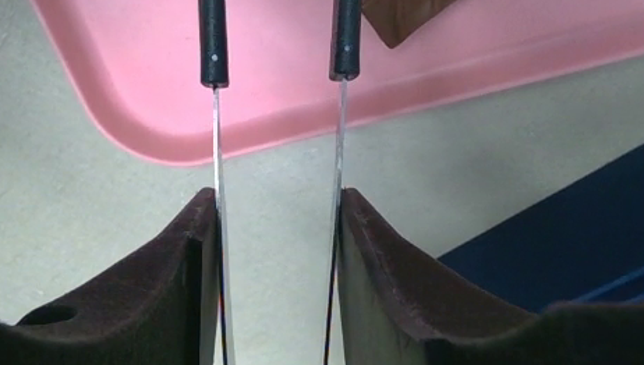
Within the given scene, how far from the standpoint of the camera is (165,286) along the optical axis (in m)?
0.09

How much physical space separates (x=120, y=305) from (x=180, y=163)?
0.15 metres

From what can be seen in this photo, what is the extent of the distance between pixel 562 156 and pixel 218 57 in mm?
154

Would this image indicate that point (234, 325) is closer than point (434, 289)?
No

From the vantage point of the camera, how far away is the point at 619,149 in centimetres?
23.2

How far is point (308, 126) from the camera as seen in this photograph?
21.6 cm

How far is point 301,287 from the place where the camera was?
0.890ft

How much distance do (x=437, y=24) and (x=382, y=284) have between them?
13.8 cm

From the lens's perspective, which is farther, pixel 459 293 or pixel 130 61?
pixel 130 61

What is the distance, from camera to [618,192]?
223 mm

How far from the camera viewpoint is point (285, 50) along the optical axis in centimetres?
20.9

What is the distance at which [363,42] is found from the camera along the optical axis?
0.680 ft

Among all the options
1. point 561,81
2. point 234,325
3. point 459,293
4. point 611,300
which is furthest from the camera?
point 234,325

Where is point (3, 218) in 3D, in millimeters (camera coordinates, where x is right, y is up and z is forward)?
(-137, -15, 253)

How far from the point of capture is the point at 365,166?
0.779 feet

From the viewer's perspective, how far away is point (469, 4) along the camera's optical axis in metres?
0.20

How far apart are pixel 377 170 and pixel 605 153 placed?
0.09 meters

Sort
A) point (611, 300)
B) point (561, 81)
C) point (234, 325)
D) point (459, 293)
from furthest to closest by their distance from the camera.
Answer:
1. point (234, 325)
2. point (561, 81)
3. point (611, 300)
4. point (459, 293)

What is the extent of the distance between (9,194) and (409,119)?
16.7 cm

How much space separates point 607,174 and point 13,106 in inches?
8.92

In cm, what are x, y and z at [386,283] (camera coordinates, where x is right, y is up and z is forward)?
(0.9, -1.4, 8.8)

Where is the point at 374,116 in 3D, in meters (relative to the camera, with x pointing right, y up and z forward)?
(0.018, 0.023, 0.212)
